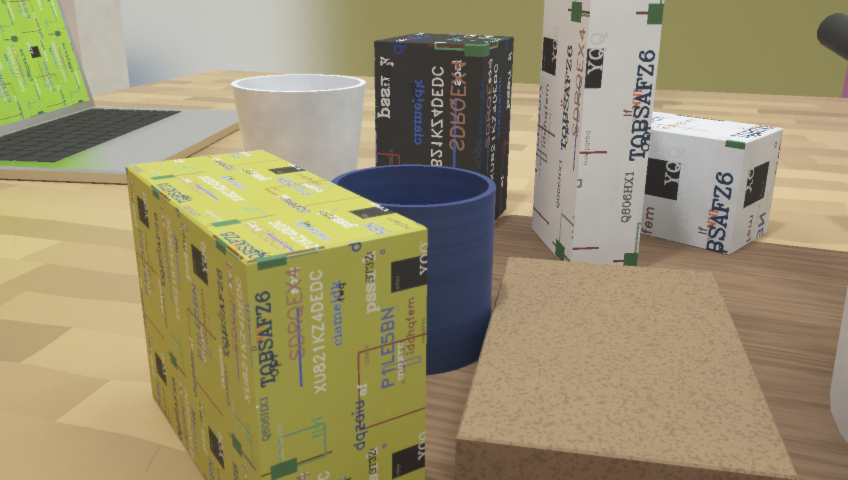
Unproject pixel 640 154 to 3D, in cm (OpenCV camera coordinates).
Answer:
(12.2, -4.8, 43.7)

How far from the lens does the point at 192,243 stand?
0.23 m

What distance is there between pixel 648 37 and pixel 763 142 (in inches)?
5.01

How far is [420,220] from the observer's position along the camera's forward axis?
1.036 feet

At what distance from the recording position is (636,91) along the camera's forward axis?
42.5 cm

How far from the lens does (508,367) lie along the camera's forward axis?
11.80 inches

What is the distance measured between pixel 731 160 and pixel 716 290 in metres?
0.13

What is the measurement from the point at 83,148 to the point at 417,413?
0.58m

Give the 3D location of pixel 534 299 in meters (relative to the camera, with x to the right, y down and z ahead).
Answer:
(0.052, 0.028, 0.363)

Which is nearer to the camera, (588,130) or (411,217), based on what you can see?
(411,217)

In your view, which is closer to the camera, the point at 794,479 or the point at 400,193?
the point at 794,479

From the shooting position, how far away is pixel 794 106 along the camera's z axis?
1063mm

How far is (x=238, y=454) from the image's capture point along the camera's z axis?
227mm

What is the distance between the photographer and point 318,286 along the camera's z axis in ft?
0.68

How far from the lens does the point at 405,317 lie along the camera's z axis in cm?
22.5

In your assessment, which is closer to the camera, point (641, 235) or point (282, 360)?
point (282, 360)

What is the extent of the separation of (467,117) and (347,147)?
83 millimetres

